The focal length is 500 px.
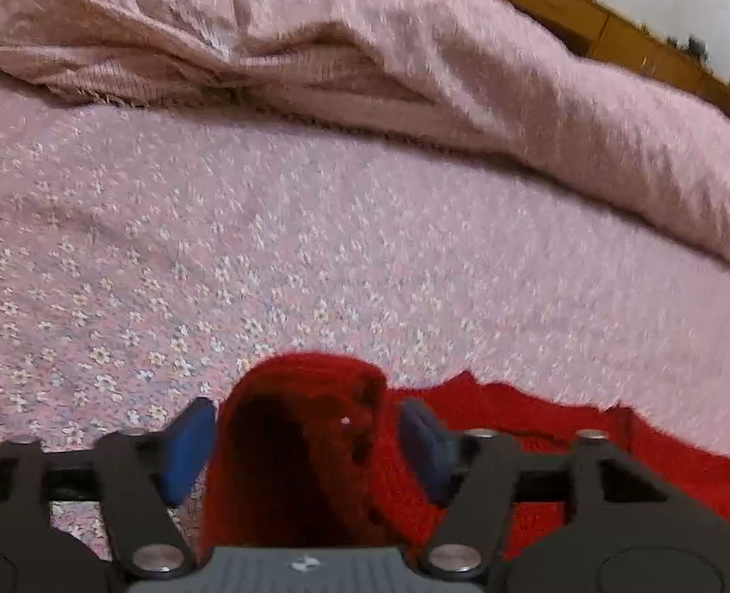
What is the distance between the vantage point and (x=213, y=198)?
0.387m

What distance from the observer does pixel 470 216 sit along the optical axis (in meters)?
0.493

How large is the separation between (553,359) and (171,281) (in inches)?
11.55

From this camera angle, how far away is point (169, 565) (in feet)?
0.182

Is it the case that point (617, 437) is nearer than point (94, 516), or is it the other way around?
point (94, 516)

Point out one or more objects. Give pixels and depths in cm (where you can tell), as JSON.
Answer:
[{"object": "pink flowered bedsheet", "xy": [107, 288], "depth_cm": 28.3}, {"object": "wooden cabinet", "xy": [611, 24], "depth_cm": 187.9}, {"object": "red knitted garment", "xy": [563, 447]}, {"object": "rumpled pink quilt", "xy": [309, 19], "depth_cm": 44.1}]

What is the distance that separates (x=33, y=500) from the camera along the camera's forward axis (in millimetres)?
67

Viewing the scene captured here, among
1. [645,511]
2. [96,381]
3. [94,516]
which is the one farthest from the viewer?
[96,381]

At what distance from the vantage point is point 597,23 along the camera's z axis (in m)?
1.896

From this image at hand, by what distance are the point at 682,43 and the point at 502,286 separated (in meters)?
2.643

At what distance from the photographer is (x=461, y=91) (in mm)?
526

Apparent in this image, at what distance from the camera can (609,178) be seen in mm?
597

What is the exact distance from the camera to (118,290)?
0.285 meters

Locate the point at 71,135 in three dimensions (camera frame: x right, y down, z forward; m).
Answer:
(-0.266, -0.149, 0.387)

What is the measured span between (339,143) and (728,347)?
1.751 feet

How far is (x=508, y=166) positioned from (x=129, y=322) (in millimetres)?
507

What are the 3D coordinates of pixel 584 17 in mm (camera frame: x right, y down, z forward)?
(1045, -1264, 1896)

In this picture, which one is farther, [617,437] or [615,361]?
[615,361]
